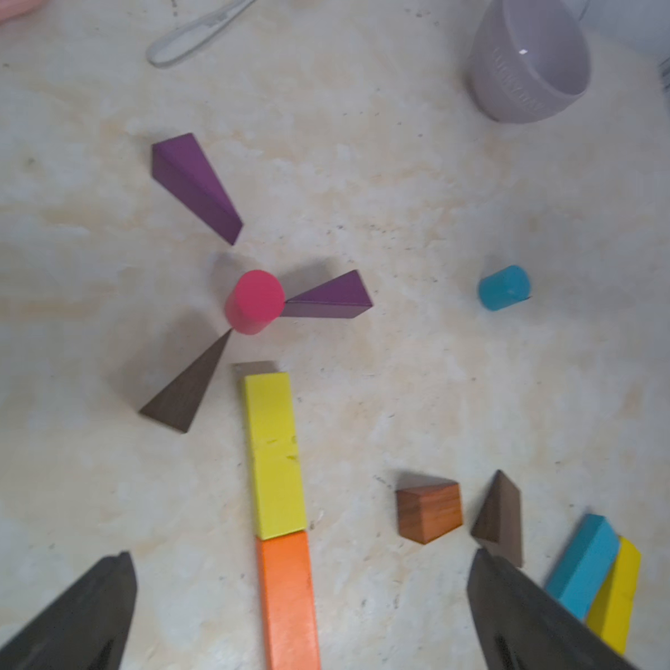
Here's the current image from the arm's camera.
Question: Relative to where the hand is now, is the yellow bar seen at (269, 396) left or right?
Options: left | right
Answer: left

Question: Looking down the gripper's axis, how far ahead of the tips is the yellow bar seen at (269, 396)?
Options: 12.8 centimetres | 6.2 centimetres
Answer: 12.8 centimetres

Question: By how much should the gripper move forward to bring its tips level with the blue cylinder?
Options: 33.1 centimetres | 23.0 centimetres
Answer: 23.0 centimetres

Question: Can you see if the blue cylinder is left of the fingertips?
Options: No | Yes
Answer: No

